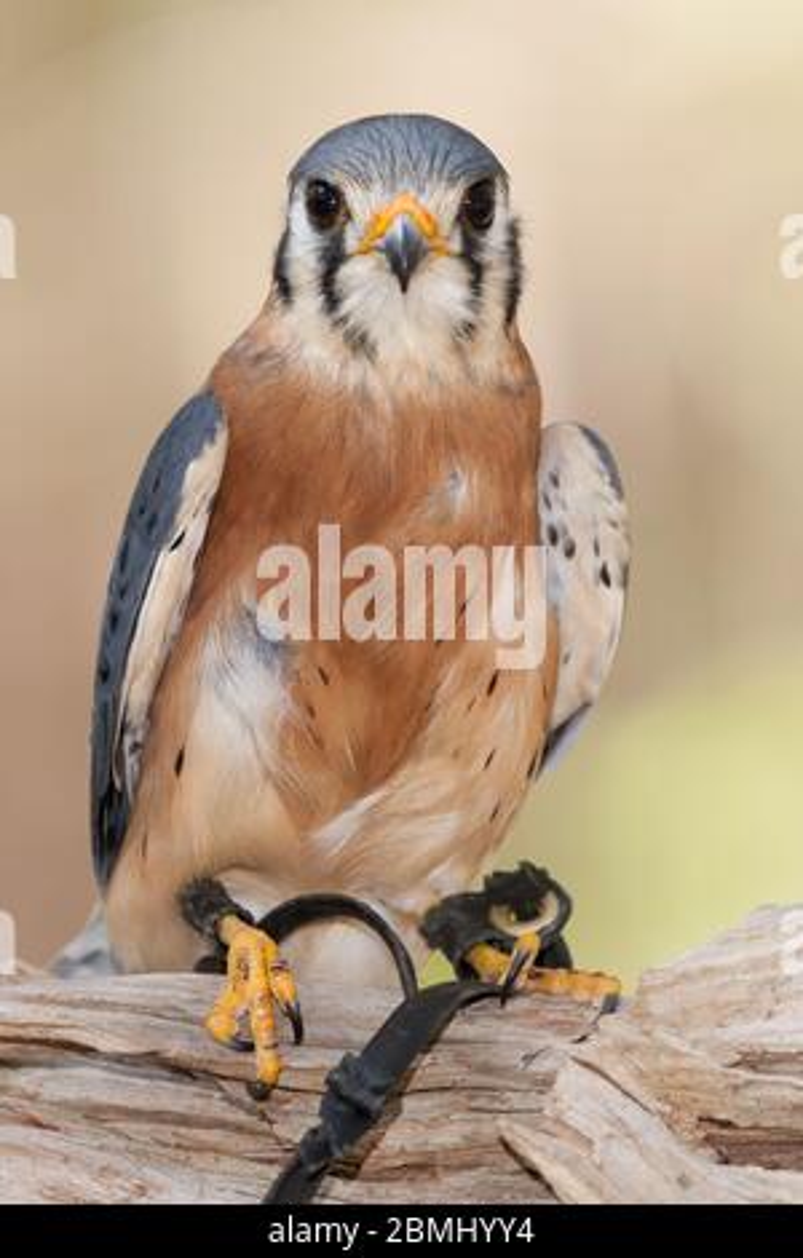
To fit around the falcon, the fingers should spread nine centimetres.
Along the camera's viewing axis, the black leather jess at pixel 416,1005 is fifty centimetres out.
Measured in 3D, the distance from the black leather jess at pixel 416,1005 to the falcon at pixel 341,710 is seven centimetres.
